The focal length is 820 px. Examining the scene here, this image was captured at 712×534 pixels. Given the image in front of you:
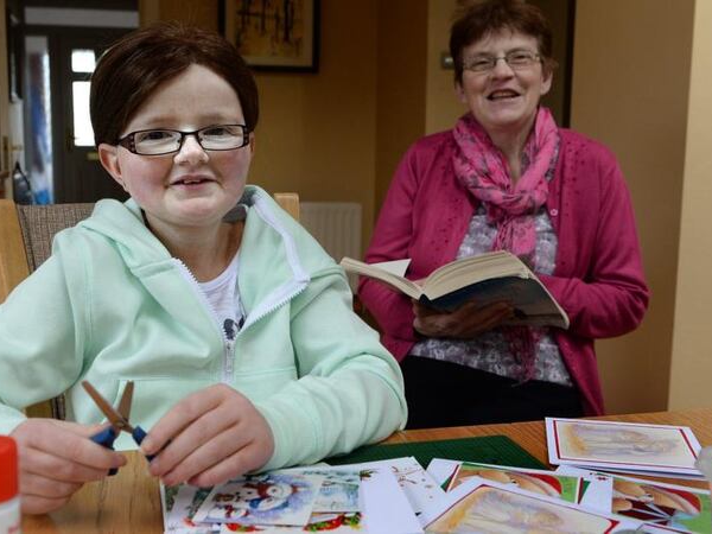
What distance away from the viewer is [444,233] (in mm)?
1669

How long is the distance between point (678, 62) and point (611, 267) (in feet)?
2.95

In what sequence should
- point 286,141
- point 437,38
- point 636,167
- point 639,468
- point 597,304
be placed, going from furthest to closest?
1. point 286,141
2. point 437,38
3. point 636,167
4. point 597,304
5. point 639,468

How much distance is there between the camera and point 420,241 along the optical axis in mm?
1696

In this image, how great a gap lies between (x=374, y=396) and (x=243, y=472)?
0.22 meters

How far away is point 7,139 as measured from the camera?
3.76m

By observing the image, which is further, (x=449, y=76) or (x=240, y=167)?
(x=449, y=76)

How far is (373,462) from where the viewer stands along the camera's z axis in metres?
0.86

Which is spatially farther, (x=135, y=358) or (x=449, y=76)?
(x=449, y=76)

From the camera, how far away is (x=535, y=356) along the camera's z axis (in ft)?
5.24

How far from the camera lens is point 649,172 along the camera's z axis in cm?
237

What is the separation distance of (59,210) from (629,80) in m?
1.80

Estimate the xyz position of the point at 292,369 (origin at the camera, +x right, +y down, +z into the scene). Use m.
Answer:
(-0.08, 0.13, 1.02)

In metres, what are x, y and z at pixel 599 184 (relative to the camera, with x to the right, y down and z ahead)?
(0.48, -0.16, 1.64)

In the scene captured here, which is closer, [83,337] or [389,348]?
[83,337]

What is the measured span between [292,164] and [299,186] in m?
0.13

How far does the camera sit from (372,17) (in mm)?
4578

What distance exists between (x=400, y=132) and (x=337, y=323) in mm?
3263

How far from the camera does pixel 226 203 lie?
0.95 metres

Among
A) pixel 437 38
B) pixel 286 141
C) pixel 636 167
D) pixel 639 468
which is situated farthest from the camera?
pixel 286 141

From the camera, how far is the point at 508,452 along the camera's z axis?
927 mm

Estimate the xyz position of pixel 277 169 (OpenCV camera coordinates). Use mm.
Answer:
(-437, -541, 4530)

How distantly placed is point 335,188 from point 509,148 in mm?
2926
